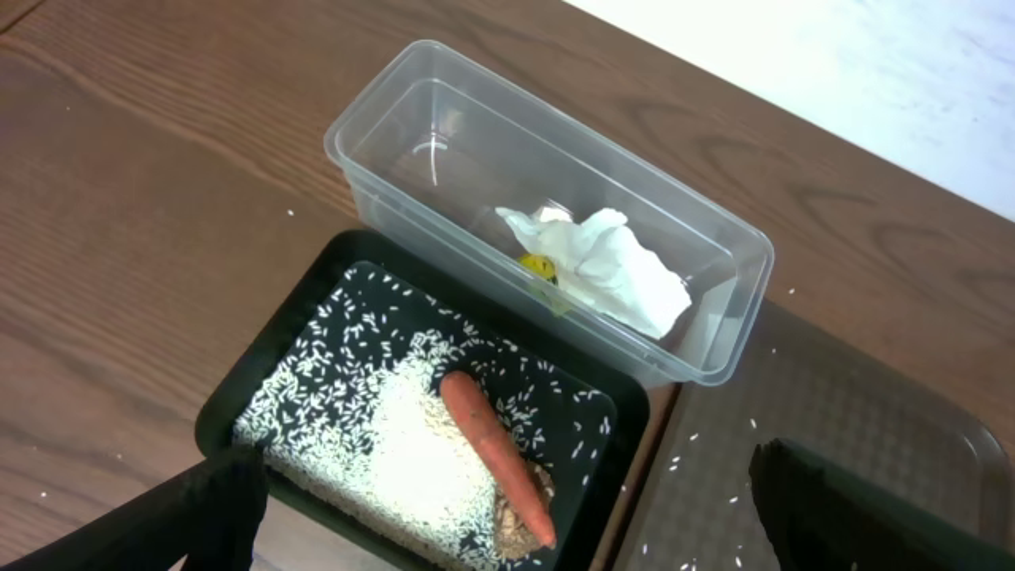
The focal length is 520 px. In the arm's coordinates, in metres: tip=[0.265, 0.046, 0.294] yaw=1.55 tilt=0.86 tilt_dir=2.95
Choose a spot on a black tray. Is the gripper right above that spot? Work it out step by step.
Black tray: pixel (582, 502)
Where the gripper would land: (426, 487)
Offset right in the picture ≈ 0.116 m
Offset up in the picture ≈ -0.009 m
Picture right, in the arm's axes = (cos(yaw), sin(yaw)) = (cos(1.55), sin(1.55)) = (0.021, 1.000)
Picture up, in the arm's axes = (-sin(yaw), cos(yaw)) = (-1.000, 0.021)
Move = offset right × picture right + offset up × picture up = 0.116 × (0.021, 1.000) + (-0.009) × (-1.000, 0.021) = (0.011, 0.116) m
Goal = tip + move = (0.265, 0.046) + (0.011, 0.116) = (0.276, 0.162) m
Length of the move = √(0.011² + 0.116²) = 0.117 m
Lined up (within 0.02 m)? 0.117 ≥ 0.02, so no
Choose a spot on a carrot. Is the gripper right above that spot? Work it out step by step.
Carrot: pixel (470, 410)
Where the gripper would land: (426, 487)
Offset right in the picture ≈ 0.026 m
Offset up in the picture ≈ 0.051 m
Picture right, in the arm's axes = (cos(yaw), sin(yaw)) = (cos(1.55), sin(1.55)) = (0.021, 1.000)
Picture up, in the arm's axes = (-sin(yaw), cos(yaw)) = (-1.000, 0.021)
Move = offset right × picture right + offset up × picture up = 0.026 × (0.021, 1.000) + 0.051 × (-1.000, 0.021) = (-0.050, 0.027) m
Goal = tip + move = (0.265, 0.046) + (-0.050, 0.027) = (0.215, 0.073) m
Length of the move = √((-0.050)² + 0.027²) = 0.057 m
Lined up (within 0.02 m)? 0.057 ≥ 0.02, so no
